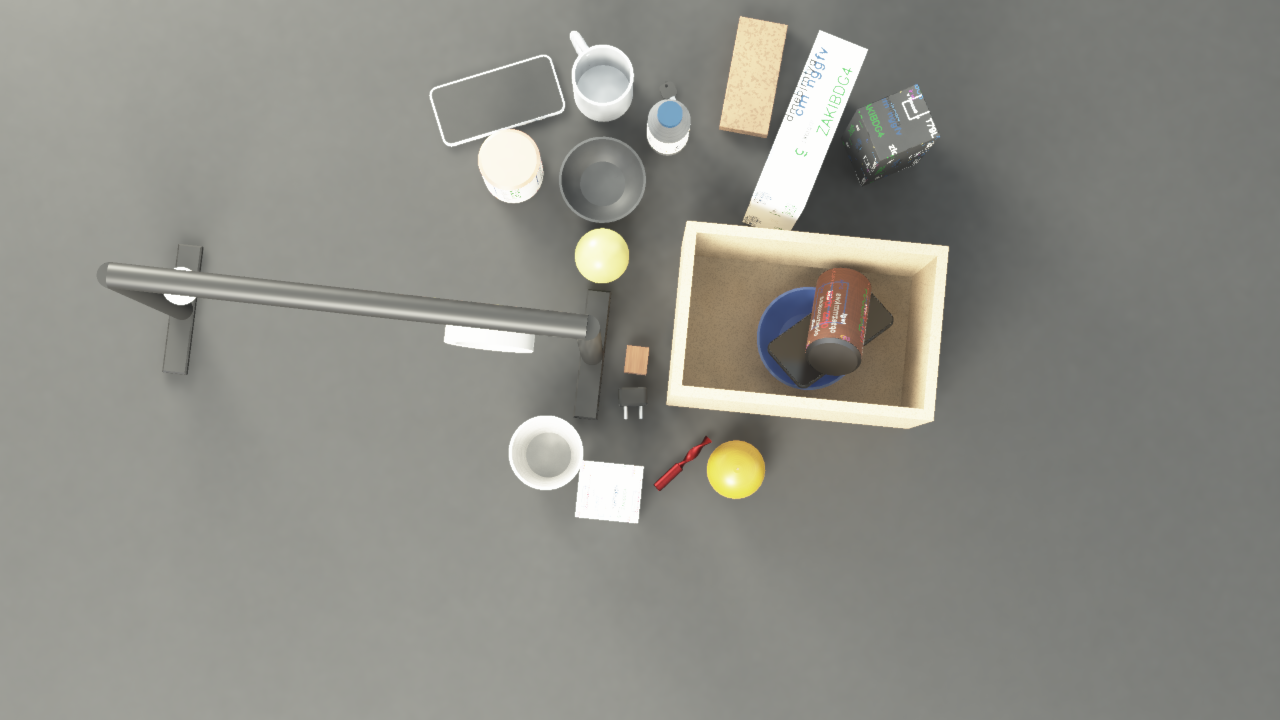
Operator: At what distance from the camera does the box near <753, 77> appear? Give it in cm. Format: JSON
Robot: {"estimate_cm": 267}
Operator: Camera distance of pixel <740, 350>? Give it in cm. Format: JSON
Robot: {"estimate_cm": 266}
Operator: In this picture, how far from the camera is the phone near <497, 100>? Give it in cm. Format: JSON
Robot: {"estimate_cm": 268}
